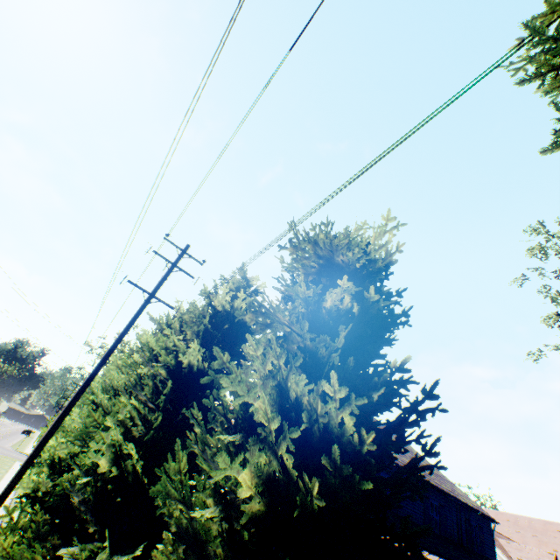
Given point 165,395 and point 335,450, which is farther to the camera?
point 165,395

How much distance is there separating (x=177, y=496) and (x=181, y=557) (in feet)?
1.52

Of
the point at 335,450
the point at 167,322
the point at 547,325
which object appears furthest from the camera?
the point at 547,325

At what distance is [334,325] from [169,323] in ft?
39.6

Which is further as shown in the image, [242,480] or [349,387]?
[349,387]

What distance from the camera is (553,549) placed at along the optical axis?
30.2 metres

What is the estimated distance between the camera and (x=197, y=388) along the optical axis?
7852mm

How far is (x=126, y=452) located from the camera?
6.40 metres

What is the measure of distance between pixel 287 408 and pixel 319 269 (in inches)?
97.2

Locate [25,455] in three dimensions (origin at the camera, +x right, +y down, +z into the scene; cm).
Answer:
(-3359, 2318, 3700)

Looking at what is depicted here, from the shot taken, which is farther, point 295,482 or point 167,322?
point 167,322

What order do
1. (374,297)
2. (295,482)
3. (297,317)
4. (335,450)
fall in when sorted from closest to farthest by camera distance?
1. (335,450)
2. (295,482)
3. (374,297)
4. (297,317)

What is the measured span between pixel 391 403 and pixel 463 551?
23212 mm

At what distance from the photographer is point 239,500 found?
2.76m

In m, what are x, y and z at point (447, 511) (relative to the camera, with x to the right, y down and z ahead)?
(11.25, 15.54, 18.80)

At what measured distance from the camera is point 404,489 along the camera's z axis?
301cm

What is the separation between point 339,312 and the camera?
13.9 ft

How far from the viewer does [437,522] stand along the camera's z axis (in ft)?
58.7

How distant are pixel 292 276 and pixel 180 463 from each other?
3.43 m

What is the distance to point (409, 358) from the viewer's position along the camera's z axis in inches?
131

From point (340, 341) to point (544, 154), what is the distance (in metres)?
3.10

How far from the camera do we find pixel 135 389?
296 inches

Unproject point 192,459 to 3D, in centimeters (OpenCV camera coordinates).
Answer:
(-226, 467, 727)
